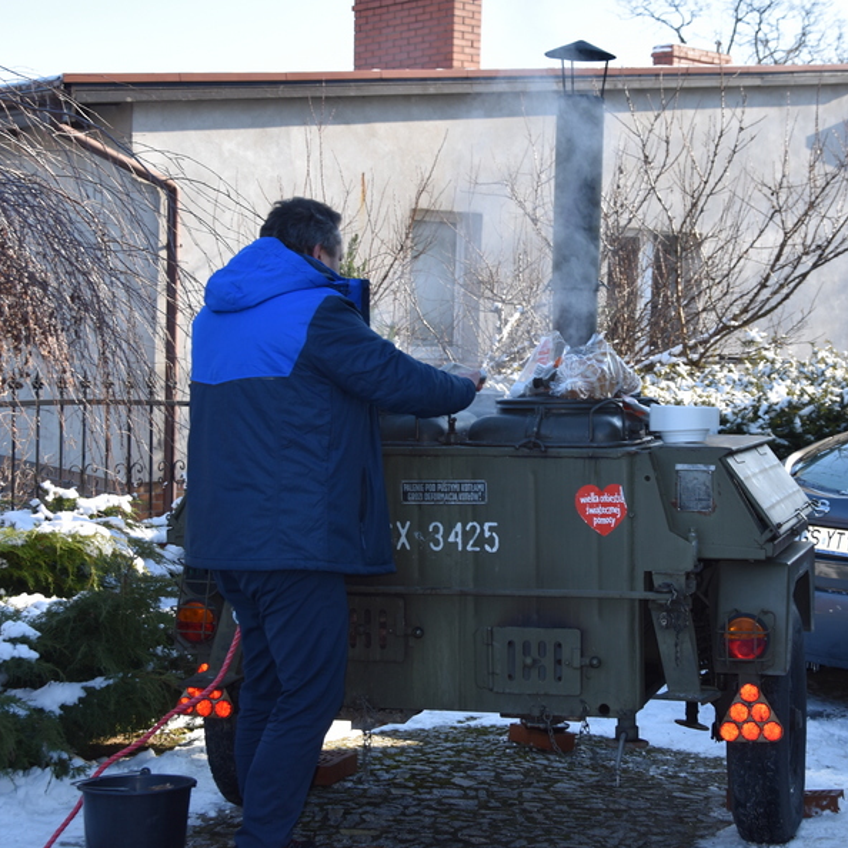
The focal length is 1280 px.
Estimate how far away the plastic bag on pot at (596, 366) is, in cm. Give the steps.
Endpoints: (550, 383), (641, 383)
True size ≈ 33.0 cm
Size in the image = 641 - 550 = 91 px
Depth = focal length × true size / size in the image = 1280 × 33.0 / 91 = 464.2 cm
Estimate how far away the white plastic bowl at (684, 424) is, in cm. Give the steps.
Endpoints: (648, 423), (719, 425)
True size ≈ 23.8 cm
Size in the image = √((719 - 648)² + (425 - 423)²) = 71 px
Depth = focal length × true size / size in the image = 1280 × 23.8 / 71 = 429.1 cm
